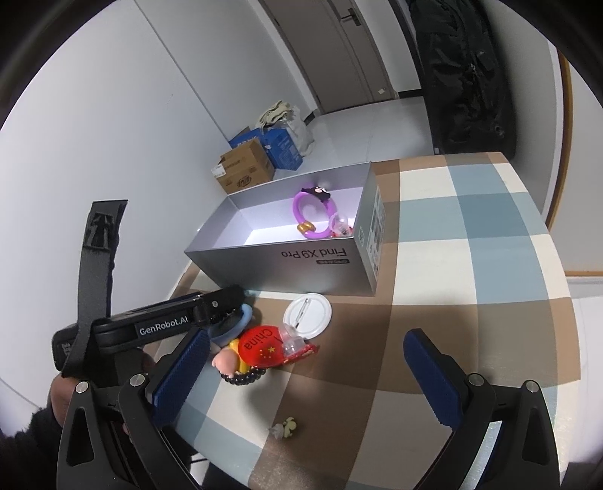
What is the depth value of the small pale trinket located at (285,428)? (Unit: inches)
4.8 inches.
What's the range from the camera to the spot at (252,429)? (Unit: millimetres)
134 millimetres.
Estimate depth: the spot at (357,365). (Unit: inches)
5.6 inches.
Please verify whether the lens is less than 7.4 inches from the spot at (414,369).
Yes.
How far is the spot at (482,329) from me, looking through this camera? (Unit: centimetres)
11.5 centimetres.
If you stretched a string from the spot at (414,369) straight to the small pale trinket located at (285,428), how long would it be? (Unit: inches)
3.7 inches.
